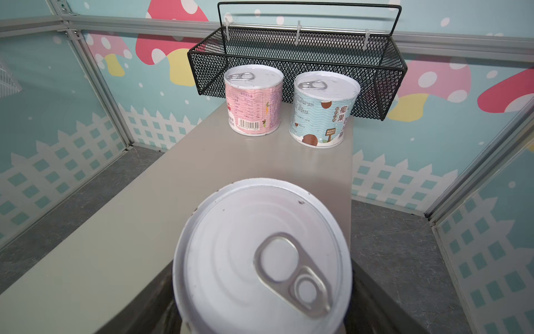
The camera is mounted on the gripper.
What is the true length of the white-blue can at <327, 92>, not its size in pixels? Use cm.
9.4
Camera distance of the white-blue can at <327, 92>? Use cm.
20.9
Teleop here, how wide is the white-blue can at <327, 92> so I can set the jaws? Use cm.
6.4
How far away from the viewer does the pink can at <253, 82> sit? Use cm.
22.4
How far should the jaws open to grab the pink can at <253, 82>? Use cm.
6.8
